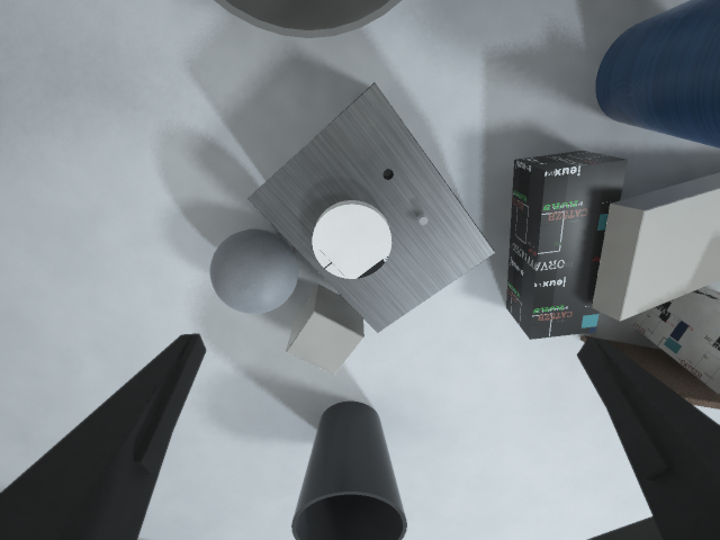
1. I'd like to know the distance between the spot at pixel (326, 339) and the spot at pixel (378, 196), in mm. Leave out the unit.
108
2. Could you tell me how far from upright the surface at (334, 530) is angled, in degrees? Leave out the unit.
8
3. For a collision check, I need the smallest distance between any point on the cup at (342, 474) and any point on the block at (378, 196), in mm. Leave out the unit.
104
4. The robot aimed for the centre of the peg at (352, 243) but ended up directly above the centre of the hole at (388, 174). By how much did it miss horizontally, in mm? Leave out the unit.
42
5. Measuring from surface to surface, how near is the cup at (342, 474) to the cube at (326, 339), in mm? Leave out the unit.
61
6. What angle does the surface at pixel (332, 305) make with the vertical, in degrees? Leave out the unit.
0
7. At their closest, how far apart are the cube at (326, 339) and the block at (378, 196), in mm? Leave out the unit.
12
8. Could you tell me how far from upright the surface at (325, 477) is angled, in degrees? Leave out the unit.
8
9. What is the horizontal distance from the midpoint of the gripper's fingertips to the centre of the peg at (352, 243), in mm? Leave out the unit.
15
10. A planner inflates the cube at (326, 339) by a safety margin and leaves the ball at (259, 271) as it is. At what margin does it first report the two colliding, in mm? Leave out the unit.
17
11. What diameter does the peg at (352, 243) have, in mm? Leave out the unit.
45
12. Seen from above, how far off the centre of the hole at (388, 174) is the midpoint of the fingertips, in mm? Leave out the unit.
28
